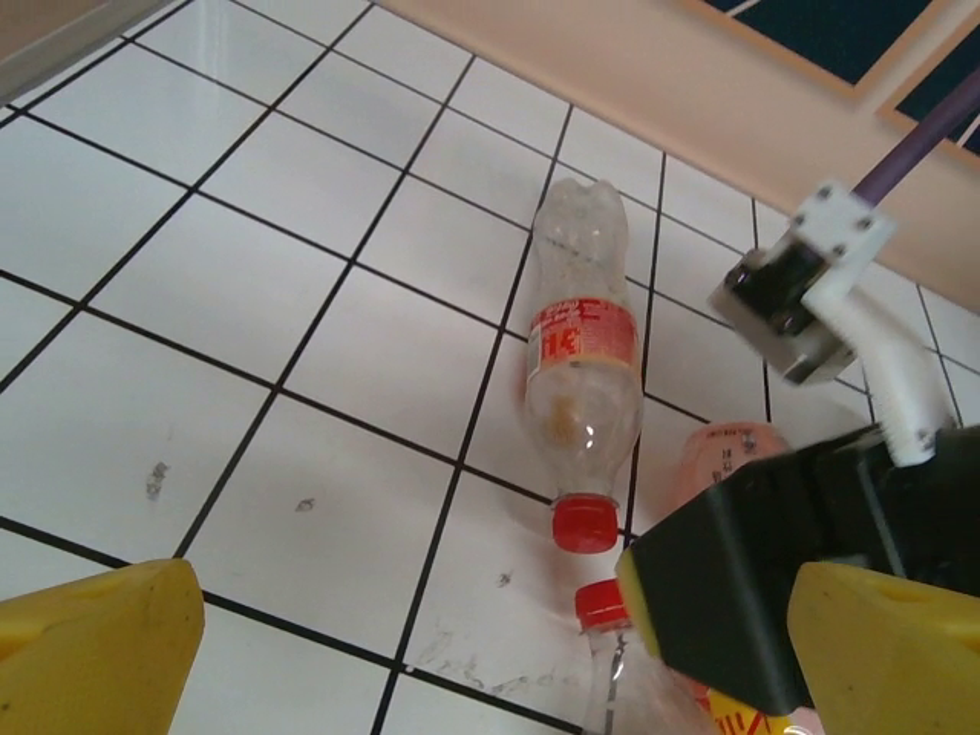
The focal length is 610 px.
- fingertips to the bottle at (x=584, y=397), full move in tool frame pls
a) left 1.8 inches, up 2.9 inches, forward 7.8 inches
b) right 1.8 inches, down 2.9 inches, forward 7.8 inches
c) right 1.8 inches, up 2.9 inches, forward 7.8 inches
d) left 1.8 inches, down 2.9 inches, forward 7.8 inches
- b) right 1.8 inches, down 2.9 inches, forward 7.8 inches
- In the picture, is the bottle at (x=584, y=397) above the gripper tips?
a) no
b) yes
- b) yes
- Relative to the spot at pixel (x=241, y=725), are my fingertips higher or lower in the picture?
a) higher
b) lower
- a) higher
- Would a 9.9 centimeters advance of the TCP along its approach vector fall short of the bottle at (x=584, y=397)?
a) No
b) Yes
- b) Yes
